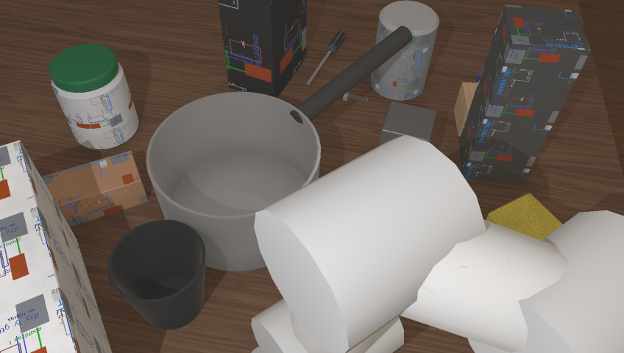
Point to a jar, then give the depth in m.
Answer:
[94,95], 0.579 m

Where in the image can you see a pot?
(244,158)

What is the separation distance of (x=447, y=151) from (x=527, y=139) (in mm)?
109

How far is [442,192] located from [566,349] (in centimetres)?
8.1

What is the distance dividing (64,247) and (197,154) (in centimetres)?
19.9

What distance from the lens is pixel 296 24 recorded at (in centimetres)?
69.2

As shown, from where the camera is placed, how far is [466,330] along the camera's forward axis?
0.239 meters

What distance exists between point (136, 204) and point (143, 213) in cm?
1.5

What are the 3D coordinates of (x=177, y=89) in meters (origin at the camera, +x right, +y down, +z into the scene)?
(-0.183, -0.119, 0.719)

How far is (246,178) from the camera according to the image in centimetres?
61.4

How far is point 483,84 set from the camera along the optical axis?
1.867 ft

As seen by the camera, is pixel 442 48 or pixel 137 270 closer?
pixel 137 270

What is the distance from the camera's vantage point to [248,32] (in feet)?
2.096

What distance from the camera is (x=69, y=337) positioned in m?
0.334

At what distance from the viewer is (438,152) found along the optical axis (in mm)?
239

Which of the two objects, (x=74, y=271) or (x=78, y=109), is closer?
(x=74, y=271)

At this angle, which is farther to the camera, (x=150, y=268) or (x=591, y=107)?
(x=591, y=107)

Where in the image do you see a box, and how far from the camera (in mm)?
(521, 91), 519 mm

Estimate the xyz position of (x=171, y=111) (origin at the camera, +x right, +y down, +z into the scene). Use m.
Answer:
(-0.183, -0.085, 0.691)

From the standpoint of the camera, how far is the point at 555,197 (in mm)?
611

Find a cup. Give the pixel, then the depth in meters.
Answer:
[160,272], 0.520 meters
